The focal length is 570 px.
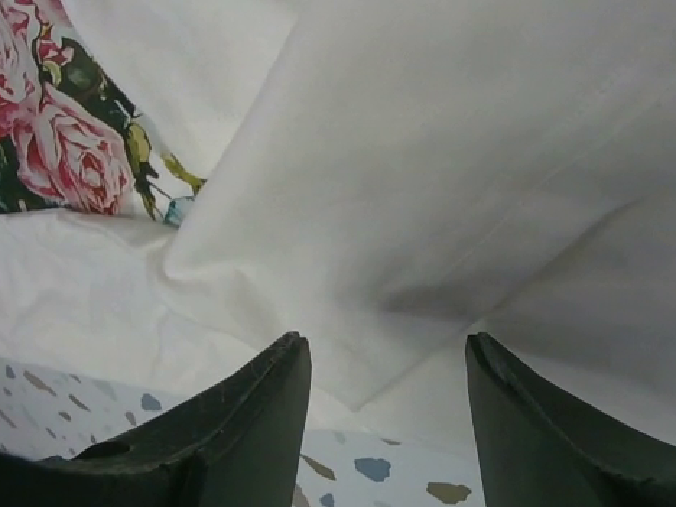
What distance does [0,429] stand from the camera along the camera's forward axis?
45.7 centimetres

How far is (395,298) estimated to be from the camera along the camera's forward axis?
16.8 cm

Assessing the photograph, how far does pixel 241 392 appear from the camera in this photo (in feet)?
0.330

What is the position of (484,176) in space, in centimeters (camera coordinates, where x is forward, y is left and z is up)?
(13.8, -3.6, 1.9)

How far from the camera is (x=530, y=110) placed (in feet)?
0.413

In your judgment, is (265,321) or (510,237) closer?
(510,237)

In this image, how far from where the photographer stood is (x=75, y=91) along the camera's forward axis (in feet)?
0.685

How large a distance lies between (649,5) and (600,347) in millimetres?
82

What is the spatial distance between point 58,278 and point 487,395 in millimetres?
229

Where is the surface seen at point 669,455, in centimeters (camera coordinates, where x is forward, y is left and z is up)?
(6.6, -4.1, -2.5)

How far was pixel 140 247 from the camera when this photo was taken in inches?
8.99

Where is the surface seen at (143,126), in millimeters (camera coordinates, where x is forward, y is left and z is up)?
(200, 65, 43)

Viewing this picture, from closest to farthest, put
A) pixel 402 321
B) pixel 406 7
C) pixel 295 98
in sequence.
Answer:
pixel 406 7 → pixel 295 98 → pixel 402 321

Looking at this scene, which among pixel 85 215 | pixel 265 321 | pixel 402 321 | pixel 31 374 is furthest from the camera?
pixel 31 374

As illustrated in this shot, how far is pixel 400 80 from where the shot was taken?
136 millimetres

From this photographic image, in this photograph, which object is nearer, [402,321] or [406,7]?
[406,7]

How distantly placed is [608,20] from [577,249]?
0.052 m

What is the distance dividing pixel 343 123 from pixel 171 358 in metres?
0.158

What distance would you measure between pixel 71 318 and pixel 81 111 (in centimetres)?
12.0

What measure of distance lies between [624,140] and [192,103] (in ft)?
0.414

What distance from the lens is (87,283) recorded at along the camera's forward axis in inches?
10.37

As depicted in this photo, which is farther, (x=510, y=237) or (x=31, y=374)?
(x=31, y=374)

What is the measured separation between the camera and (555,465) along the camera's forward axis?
6.7 centimetres
